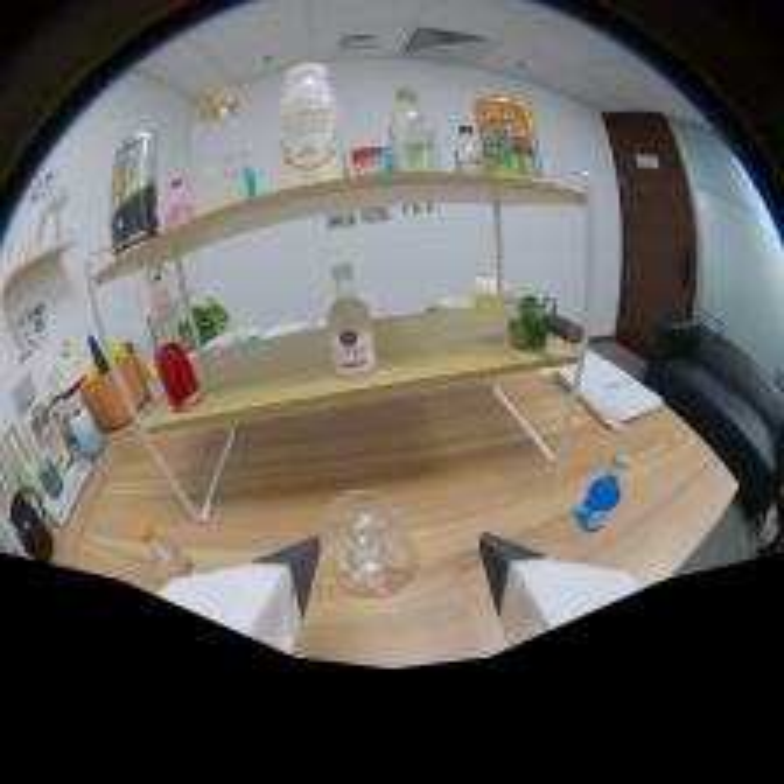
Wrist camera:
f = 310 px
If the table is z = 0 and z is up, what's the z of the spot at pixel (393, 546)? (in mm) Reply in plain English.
It's 59 mm up.
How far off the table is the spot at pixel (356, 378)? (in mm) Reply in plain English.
Its height is 161 mm.
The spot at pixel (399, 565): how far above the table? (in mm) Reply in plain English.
It's 35 mm up.
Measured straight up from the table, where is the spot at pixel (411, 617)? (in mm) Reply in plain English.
It's 0 mm up.
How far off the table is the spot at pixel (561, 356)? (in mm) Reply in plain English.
Its height is 159 mm.
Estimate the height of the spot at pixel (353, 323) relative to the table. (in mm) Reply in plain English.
Its height is 212 mm.
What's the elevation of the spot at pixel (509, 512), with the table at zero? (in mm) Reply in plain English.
It's 0 mm up.
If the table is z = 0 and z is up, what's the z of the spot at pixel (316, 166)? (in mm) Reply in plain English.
Its height is 347 mm.
